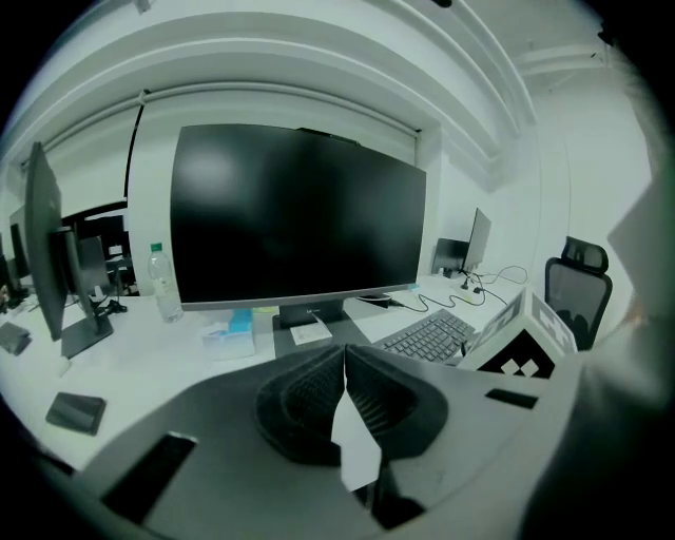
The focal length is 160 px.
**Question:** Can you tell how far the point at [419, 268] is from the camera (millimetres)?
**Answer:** about 1050 millimetres

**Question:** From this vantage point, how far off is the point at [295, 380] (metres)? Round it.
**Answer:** about 0.06 metres

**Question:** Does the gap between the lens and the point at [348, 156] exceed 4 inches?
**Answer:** yes

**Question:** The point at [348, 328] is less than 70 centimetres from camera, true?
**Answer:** yes

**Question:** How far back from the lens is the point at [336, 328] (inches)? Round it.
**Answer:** about 16 inches

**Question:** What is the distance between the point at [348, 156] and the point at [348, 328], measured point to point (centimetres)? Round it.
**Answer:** about 40 centimetres

